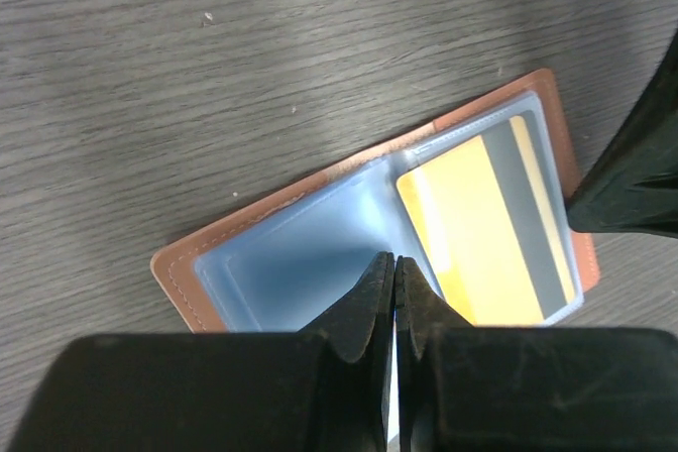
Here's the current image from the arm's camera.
the orange credit card located at (478, 230) distance from fingertips:
40 mm
lateral correction for the card holder located at (266, 275):
left 42 mm
the card holder located at (266, 275) observed depth:
145 mm
